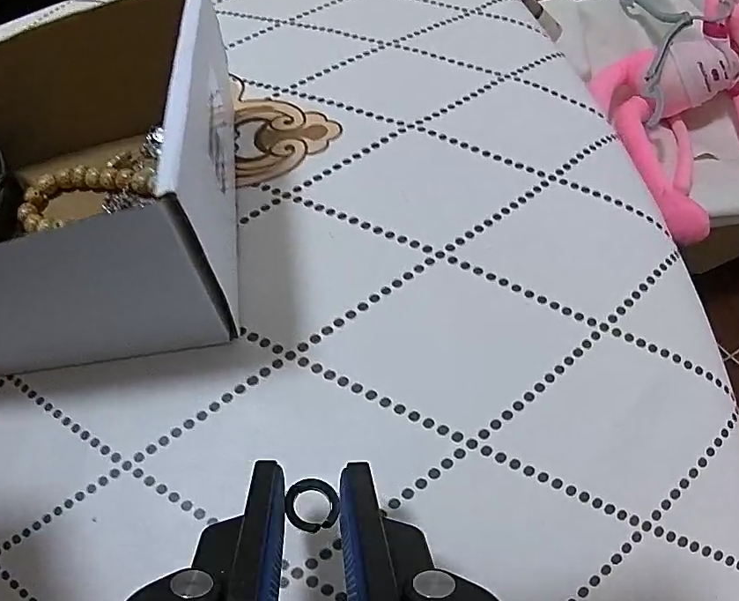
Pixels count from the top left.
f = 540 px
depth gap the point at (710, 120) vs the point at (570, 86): 14.0 in
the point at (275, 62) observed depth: 10.0 in
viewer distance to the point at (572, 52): 26.1 in
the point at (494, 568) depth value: 5.4 in
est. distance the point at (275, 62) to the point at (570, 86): 5.8 in
